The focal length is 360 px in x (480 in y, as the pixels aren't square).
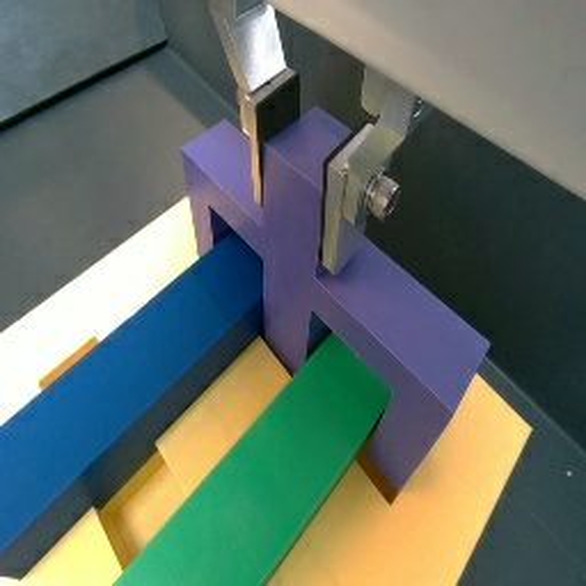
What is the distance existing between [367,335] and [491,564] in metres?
0.159

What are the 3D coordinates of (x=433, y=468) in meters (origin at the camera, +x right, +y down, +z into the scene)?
(0.074, 0.066, 0.179)

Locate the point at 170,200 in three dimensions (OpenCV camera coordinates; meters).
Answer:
(-0.105, -0.063, 0.323)

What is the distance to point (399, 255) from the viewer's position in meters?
0.297

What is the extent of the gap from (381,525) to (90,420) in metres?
0.137

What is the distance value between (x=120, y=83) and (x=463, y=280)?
0.384 metres

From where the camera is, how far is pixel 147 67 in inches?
16.25

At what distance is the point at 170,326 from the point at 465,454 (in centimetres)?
15.8

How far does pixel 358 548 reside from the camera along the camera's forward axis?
161 millimetres

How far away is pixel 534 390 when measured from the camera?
9.93 inches

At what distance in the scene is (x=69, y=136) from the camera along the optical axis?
35.5 centimetres

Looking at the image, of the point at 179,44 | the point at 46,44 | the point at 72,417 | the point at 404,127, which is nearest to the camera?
the point at 404,127

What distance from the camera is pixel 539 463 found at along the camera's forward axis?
23.6 centimetres

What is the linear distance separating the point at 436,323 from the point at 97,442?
0.145 meters

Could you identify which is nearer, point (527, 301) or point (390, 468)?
point (390, 468)

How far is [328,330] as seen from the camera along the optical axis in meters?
0.191

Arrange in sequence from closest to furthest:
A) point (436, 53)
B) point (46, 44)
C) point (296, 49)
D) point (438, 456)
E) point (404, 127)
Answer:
1. point (436, 53)
2. point (404, 127)
3. point (438, 456)
4. point (296, 49)
5. point (46, 44)

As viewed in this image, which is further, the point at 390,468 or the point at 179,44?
the point at 179,44

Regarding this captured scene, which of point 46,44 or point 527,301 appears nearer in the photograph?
point 527,301

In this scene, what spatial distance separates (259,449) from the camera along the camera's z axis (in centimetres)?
15.3

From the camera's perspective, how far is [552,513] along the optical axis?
0.223 metres

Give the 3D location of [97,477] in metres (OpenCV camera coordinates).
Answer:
(-0.083, 0.061, 0.156)

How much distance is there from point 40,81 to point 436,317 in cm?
42.1
